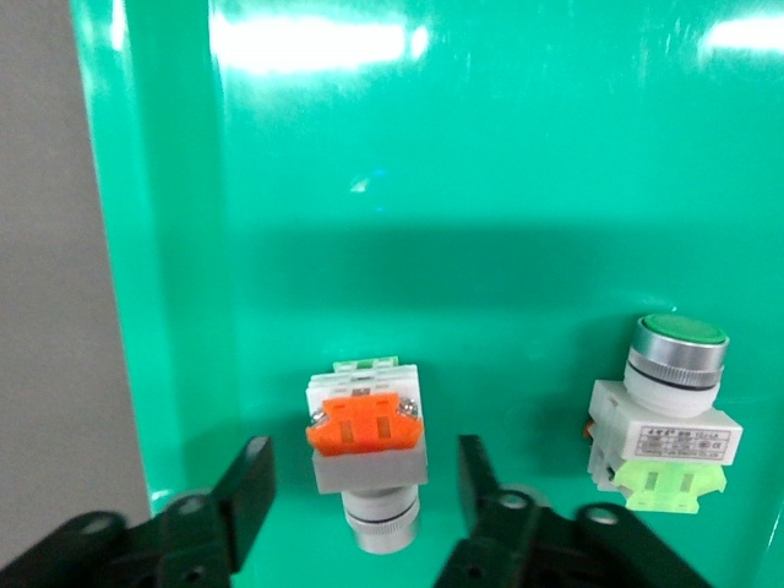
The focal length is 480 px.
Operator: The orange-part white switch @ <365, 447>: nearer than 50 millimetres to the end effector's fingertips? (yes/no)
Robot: Yes
